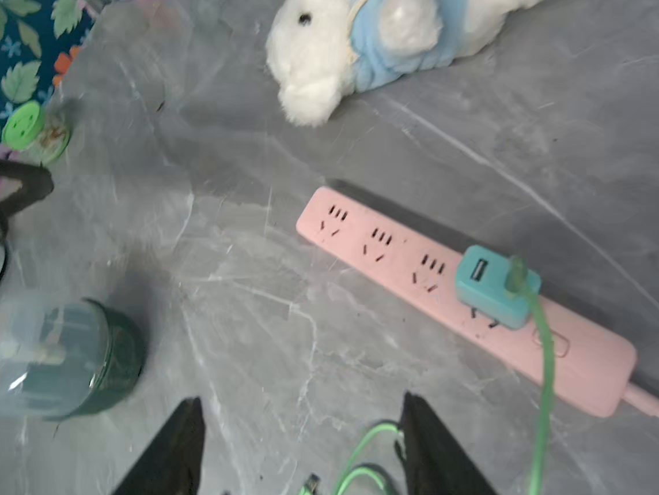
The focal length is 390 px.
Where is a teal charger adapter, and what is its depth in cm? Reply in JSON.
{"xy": [485, 295], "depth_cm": 21.0}
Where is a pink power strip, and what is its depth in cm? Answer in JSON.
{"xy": [408, 263], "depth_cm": 28.0}
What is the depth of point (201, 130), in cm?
47.1
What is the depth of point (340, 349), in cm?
30.2
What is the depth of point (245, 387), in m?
0.319
